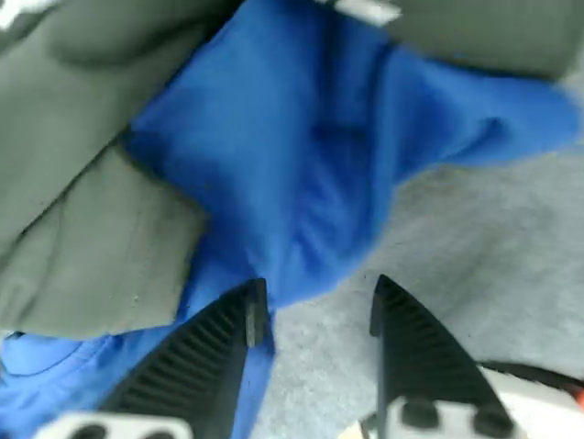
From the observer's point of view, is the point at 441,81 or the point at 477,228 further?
the point at 477,228

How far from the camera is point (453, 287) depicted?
0.596ft

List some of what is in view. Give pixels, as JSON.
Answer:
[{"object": "blue shirt", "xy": [310, 164]}]

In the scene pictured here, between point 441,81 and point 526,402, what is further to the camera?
point 526,402

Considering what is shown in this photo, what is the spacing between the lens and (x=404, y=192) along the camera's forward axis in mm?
168

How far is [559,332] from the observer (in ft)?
0.617

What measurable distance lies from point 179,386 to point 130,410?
0.011 m

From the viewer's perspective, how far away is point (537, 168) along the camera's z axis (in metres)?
0.164

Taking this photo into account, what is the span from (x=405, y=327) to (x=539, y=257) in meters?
0.103

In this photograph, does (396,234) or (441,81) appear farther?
(396,234)

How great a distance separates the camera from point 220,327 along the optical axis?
109mm

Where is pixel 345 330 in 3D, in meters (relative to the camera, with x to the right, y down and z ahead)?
(0.024, 0.051, 0.190)

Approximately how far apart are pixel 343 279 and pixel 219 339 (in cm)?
8.7

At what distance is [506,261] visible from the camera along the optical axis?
0.177 meters

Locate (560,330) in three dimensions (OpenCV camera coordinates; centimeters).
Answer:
(12.1, 5.0, 18.8)

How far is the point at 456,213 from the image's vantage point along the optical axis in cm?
17.0

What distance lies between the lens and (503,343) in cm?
19.0

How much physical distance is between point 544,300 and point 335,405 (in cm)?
10.7
